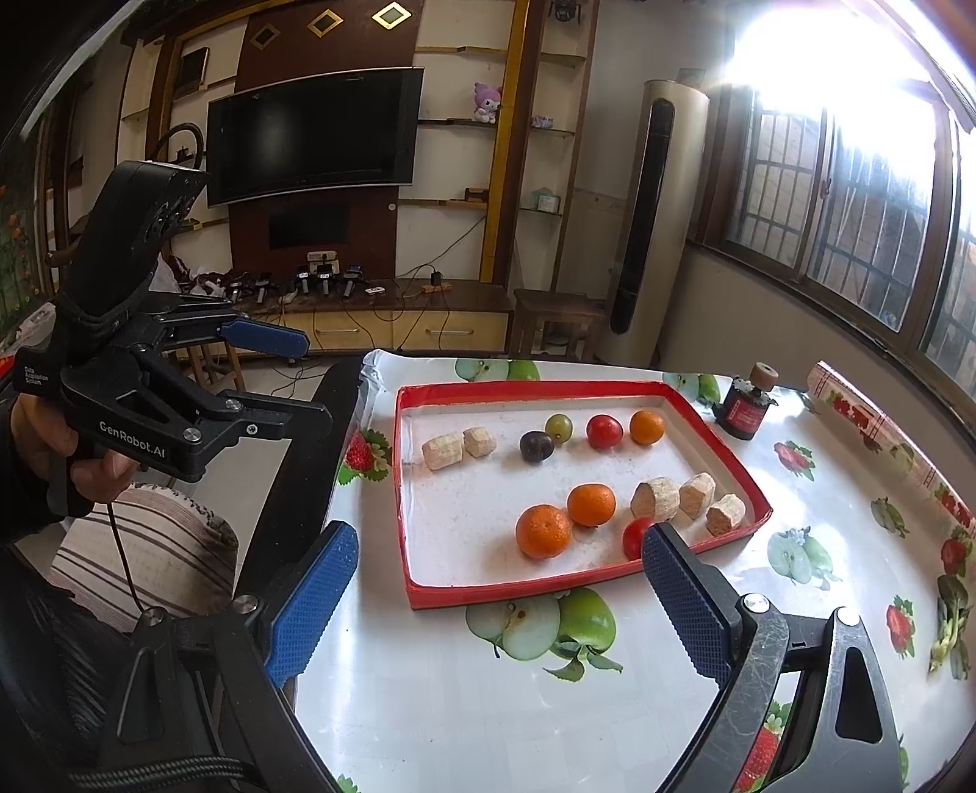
Any idea how far the orange at column 591, row 505 is from the red tomato at column 604, row 430? I need it in centimeters. Answer in JSON.
Answer:
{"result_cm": 9.6}
How wide do my fingers need to spread to hold the orange at column 591, row 505? I need it in centimeters. Answer in JSON.
Answer:
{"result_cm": 3.5}
Between the beige chunk at column 696, row 494 and the red tomato at column 604, row 430, which is at greater depth? Answer in JSON.
Answer:
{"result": "red tomato"}
Estimate depth: the orange at column 591, row 505. I need it in centimeters. Answer in JSON.
Answer:
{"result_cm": 25.1}
